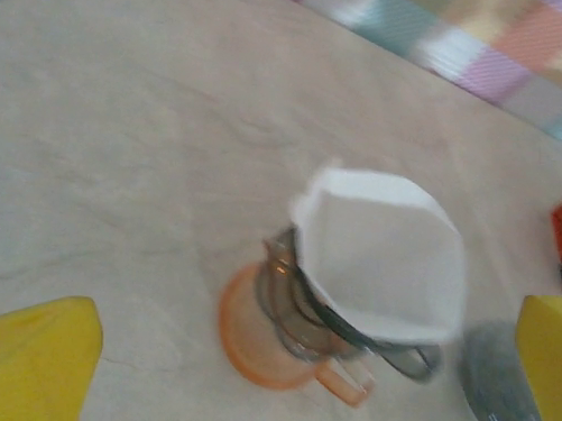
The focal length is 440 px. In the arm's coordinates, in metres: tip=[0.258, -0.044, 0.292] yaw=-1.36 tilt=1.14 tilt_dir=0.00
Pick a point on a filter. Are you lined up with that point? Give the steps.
Filter: at (380, 254)
Spot straight below the gripper: below the picture
Offset right in the picture ~ 0.107 m
Offset up in the picture ~ 0.083 m
Picture right, in the arm's axes = (cos(yaw), sin(yaw)) = (cos(-1.36), sin(-1.36)) = (0.209, -0.978)
Picture up, in the arm's axes = (-sin(yaw), cos(yaw)) = (0.978, 0.209)
Move = offset right * picture right + offset up * picture up = 0.107 * (0.209, -0.978) + 0.083 * (0.978, 0.209) = (0.104, -0.087) m
New position = tip + move = (0.258, -0.044) + (0.104, -0.087) = (0.362, -0.131) m
Distance to move = sqrt(0.104**2 + (-0.087)**2) = 0.136 m
Lined up (within 0.02 m)? 0.136 >= 0.02, so no
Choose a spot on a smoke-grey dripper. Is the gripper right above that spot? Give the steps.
Smoke-grey dripper: at (289, 313)
Spot straight below the gripper: below the picture
Offset right in the picture ~ 0.073 m
Offset up in the picture ~ 0.059 m
Picture right, in the arm's axes = (cos(yaw), sin(yaw)) = (cos(-1.36), sin(-1.36)) = (0.209, -0.978)
Picture up, in the arm's axes = (-sin(yaw), cos(yaw)) = (0.978, 0.209)
Move = offset right * picture right + offset up * picture up = 0.073 * (0.209, -0.978) + 0.059 * (0.978, 0.209) = (0.073, -0.059) m
New position = tip + move = (0.258, -0.044) + (0.073, -0.059) = (0.331, -0.103) m
Distance to move = sqrt(0.073**2 + (-0.059)**2) = 0.094 m
Lined up (within 0.02 m)? 0.094 >= 0.02, so no
